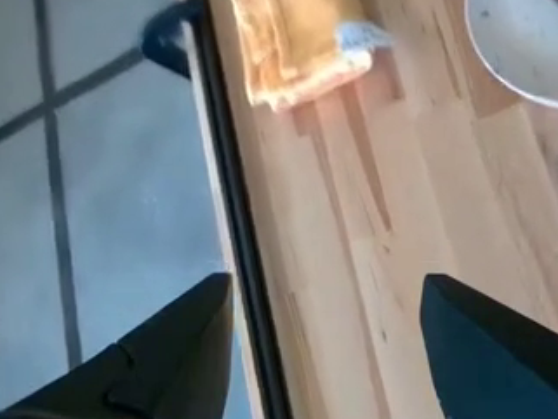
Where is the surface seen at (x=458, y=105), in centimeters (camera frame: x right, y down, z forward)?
(15.5, -9.0, 48.4)

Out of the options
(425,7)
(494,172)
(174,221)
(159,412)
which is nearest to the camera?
(159,412)

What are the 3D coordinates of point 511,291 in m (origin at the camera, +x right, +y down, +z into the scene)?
(0.185, 0.065, 0.443)

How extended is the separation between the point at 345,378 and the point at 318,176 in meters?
0.189

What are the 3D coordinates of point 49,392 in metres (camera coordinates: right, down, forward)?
(-0.025, 0.020, 0.062)

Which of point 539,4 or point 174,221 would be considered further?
point 174,221

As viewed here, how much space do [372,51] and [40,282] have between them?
6.196 feet

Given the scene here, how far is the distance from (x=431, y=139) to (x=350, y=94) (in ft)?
0.313

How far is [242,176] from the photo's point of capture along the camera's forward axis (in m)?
0.594

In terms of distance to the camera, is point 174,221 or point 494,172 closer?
point 494,172

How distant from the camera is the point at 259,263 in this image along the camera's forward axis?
0.569m

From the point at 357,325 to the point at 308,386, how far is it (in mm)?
76

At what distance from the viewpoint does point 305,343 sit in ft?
1.748

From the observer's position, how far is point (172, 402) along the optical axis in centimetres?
6.5

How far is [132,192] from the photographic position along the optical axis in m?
1.902

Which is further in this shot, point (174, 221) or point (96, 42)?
point (96, 42)

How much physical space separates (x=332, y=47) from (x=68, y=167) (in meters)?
1.800

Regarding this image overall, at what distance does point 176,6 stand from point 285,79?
0.611 ft

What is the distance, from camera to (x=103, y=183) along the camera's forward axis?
1.988 metres

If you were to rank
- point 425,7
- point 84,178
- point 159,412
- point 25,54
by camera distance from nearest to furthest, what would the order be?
point 159,412 < point 425,7 < point 84,178 < point 25,54

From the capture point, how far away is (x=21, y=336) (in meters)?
2.114

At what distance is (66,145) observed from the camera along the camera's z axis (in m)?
2.125

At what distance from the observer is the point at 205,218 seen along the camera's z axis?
1.717 m
